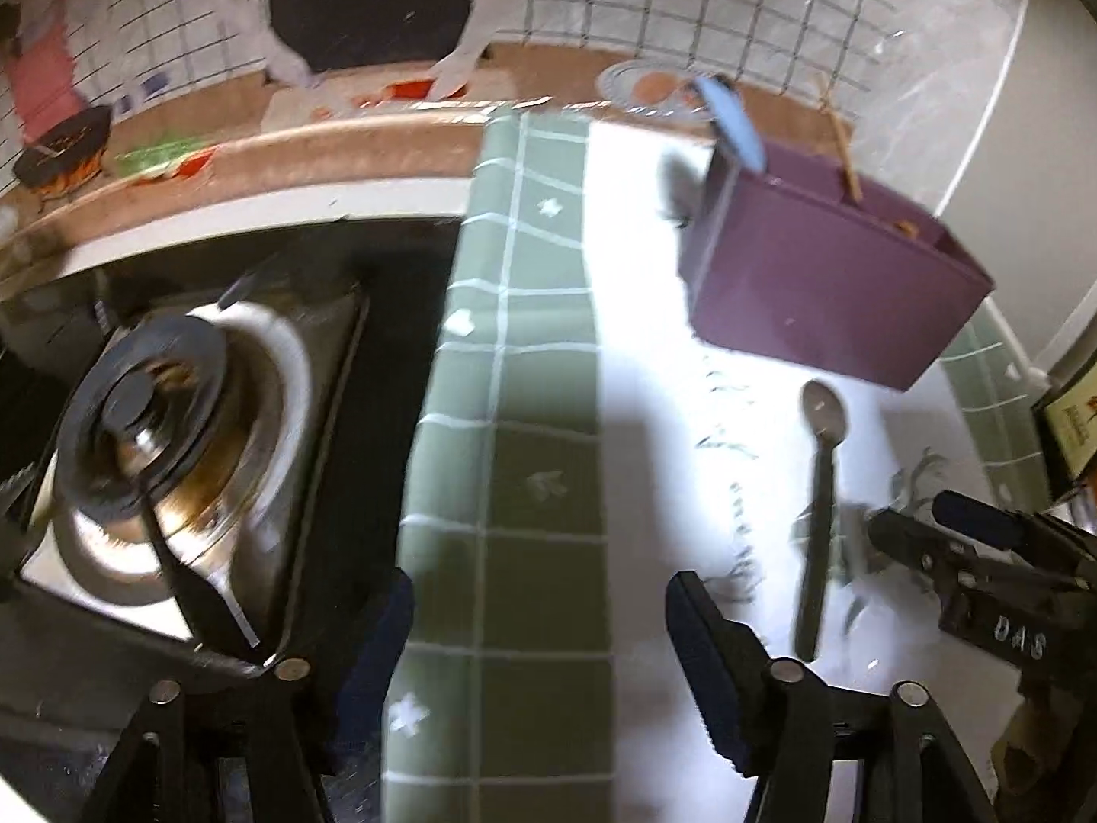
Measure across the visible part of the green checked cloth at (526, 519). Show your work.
Actual size ≈ 8.1 cm
Opposite edges: (402, 519), (605, 519)
Size in the image = 605 - 402 = 203 px
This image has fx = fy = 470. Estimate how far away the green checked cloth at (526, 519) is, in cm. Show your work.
Distance = focal length * actual size / size in the image = 470 * 8.1 / 203 = 18.8 cm
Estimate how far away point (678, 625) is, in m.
0.098
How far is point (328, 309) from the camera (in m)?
0.222
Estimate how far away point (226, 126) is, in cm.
26.3
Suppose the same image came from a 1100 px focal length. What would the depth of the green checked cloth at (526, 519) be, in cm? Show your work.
Distance = focal length * actual size / size in the image = 1100 * 8.1 / 203 = 43.9 cm
